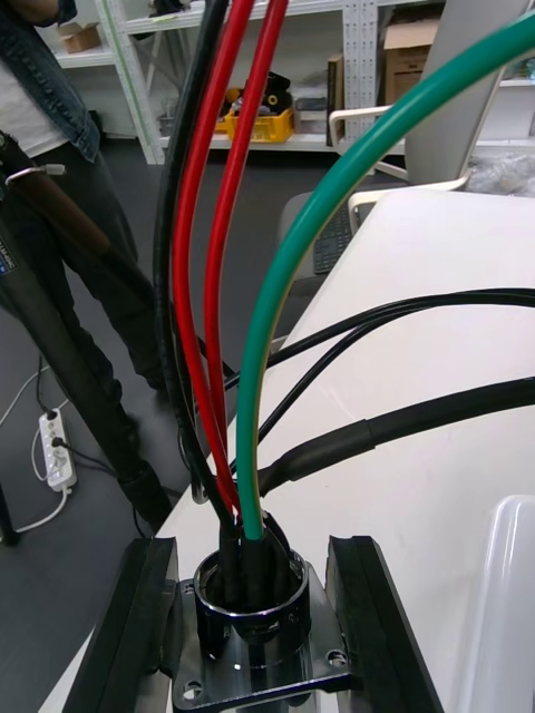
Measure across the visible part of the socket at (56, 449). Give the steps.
Actual size: about 6.1 cm
Edges: (43, 453), (66, 448)
Size in the image = sqrt((66 - 43)^2 + (453 - 448)^2) = 24 px
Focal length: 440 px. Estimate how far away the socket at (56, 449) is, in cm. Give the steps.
Distance from the camera = focal length * actual size / size in the image = 440 * 6.1 / 24 = 111.8 cm
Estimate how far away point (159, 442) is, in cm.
128.8
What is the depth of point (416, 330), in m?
0.519
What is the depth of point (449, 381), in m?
0.456
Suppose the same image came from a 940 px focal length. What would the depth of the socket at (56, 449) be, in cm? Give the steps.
Distance from the camera = focal length * actual size / size in the image = 940 * 6.1 / 24 = 238.9 cm
